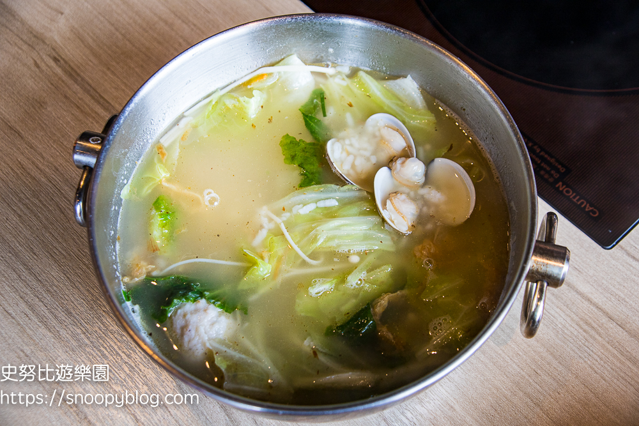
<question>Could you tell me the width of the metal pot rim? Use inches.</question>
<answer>7.0</answer>
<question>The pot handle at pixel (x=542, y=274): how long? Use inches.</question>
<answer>2.2</answer>
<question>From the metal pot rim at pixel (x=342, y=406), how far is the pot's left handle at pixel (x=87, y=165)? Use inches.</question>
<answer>6.7</answer>
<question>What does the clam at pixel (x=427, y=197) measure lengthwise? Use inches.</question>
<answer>2.1</answer>
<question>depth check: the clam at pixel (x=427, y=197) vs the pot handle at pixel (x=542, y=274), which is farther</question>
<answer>clam</answer>
